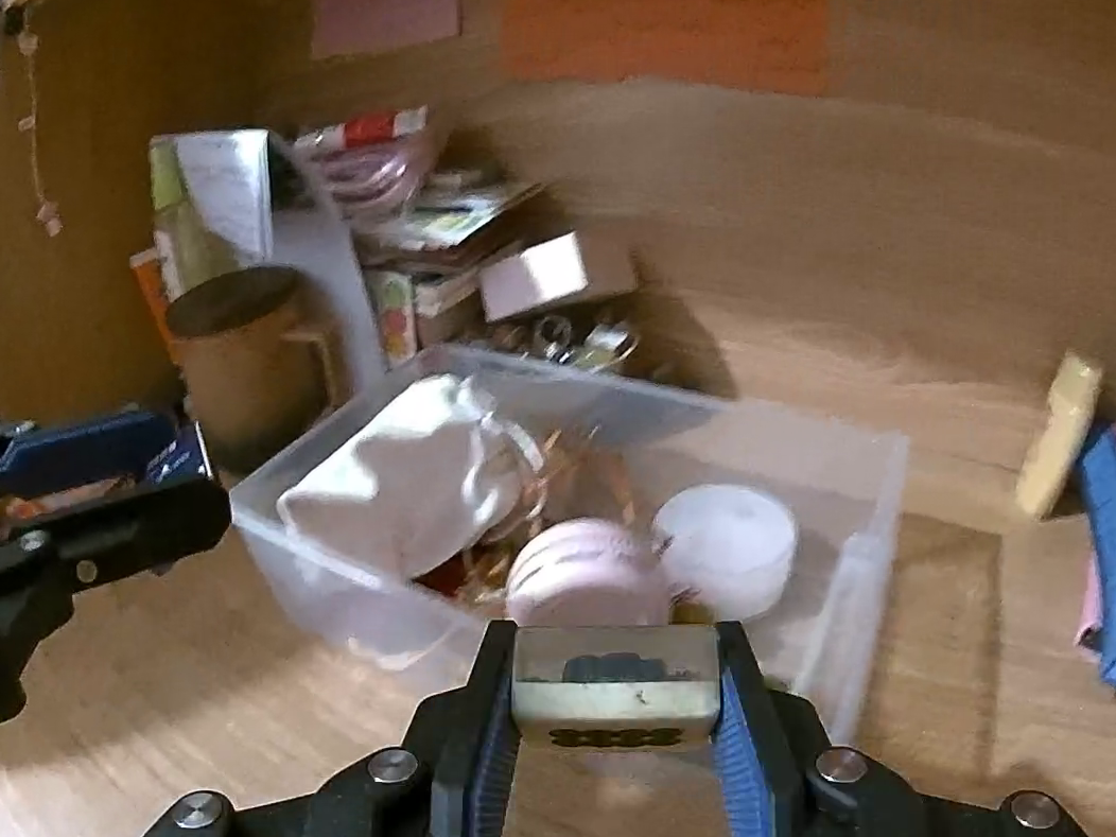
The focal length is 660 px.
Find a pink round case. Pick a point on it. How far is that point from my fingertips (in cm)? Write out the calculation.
Where the fingertips would meet: at (615, 661), depth ~ 12.9 cm
Pink round case: at (587, 573), depth ~ 22.7 cm
Ahead = object depth - fingertip depth = 22.7 - 12.9 = 9.8 cm
Right of the fingertips ~ -0.9 cm
Down from the fingertips ~ -0.4 cm
Distance = sqrt(ahead**2 + right**2 + down**2) = sqrt(9.8**2 + (-0.9)**2 + (-0.4)**2) = 9.8 cm
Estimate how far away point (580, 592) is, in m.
0.227
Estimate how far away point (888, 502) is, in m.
0.237
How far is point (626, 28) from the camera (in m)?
0.321
